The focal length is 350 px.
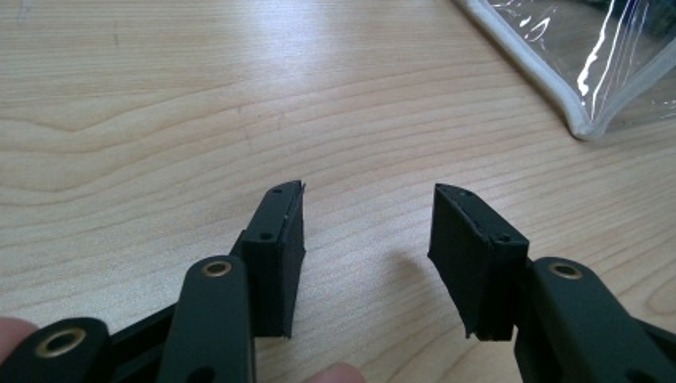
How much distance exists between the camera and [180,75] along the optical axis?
14.2cm

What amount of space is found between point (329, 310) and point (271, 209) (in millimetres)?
39

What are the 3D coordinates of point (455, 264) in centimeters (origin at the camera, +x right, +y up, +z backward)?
(2.8, -1.7, -8.3)

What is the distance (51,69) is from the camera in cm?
13.3

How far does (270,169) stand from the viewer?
4.88 inches

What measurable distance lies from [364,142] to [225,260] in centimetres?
8.4

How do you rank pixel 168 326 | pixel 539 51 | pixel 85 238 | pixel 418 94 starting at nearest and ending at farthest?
pixel 168 326, pixel 85 238, pixel 418 94, pixel 539 51

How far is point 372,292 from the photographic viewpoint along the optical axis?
0.106 metres

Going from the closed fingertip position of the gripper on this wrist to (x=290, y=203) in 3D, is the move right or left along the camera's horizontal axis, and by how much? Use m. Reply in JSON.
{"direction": "left", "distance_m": 0.021}

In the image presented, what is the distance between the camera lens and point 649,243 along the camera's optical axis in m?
0.133

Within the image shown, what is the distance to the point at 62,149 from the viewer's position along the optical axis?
4.55 inches

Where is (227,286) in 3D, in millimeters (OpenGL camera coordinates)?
(-19, -17, -60)

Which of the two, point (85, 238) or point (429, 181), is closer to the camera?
point (85, 238)

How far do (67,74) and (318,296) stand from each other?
0.129m

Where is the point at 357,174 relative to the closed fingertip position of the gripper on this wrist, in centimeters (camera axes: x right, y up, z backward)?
(-0.2, 1.4, -1.6)

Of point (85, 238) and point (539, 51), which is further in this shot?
point (539, 51)

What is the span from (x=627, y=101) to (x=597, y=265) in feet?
0.244

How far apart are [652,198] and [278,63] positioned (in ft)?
0.566

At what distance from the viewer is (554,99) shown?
16.5 centimetres

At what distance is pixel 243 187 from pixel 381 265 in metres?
0.053

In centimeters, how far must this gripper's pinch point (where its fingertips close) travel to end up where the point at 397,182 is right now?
2.3

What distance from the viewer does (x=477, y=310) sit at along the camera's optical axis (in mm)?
72

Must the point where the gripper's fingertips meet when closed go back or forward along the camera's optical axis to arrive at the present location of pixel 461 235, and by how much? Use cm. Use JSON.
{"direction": "back", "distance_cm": 3.5}

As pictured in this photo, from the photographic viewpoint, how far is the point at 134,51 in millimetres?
145

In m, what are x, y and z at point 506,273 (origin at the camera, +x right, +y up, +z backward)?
(0.033, -0.016, -0.069)

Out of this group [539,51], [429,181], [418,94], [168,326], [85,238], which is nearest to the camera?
[168,326]

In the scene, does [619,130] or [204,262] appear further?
[619,130]
